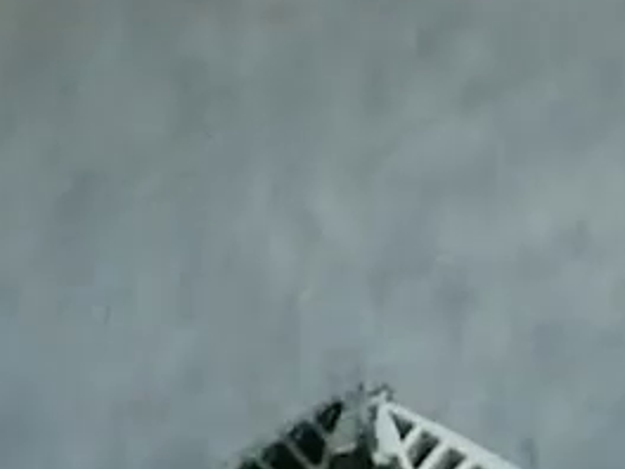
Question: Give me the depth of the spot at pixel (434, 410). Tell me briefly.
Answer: Around 23.0 cm.

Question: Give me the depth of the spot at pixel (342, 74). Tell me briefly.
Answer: Around 30.9 cm.

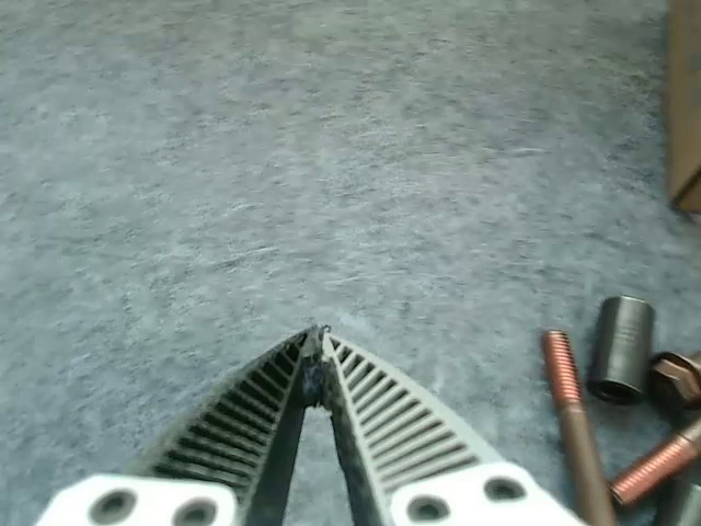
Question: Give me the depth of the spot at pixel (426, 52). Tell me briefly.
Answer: Around 27.1 cm.

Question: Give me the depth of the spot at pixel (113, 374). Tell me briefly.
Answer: Around 18.3 cm.

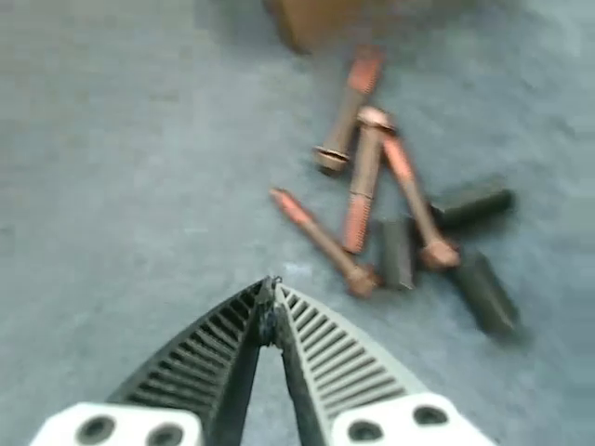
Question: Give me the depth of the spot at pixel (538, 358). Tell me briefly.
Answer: Around 19.0 cm.

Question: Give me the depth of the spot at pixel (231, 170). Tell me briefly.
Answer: Around 24.8 cm.

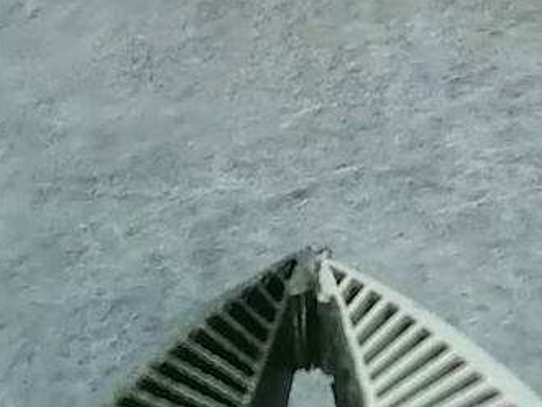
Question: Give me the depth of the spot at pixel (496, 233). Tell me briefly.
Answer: Around 18.9 cm.

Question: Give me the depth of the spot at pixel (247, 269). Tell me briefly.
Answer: Around 20.7 cm.

